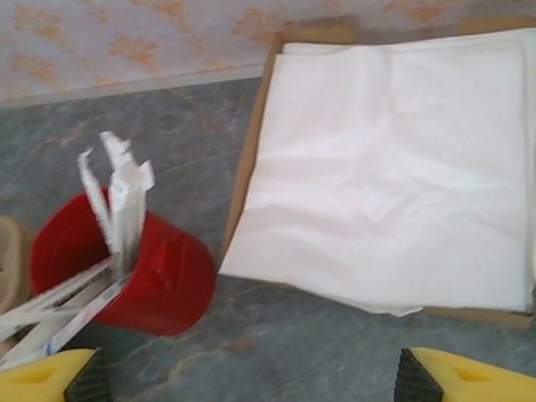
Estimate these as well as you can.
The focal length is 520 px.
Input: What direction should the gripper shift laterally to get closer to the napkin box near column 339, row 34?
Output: right
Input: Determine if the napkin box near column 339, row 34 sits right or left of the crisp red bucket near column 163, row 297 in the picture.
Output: right
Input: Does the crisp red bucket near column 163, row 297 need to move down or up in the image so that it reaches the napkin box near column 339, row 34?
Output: up
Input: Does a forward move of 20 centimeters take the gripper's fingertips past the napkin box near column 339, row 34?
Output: no
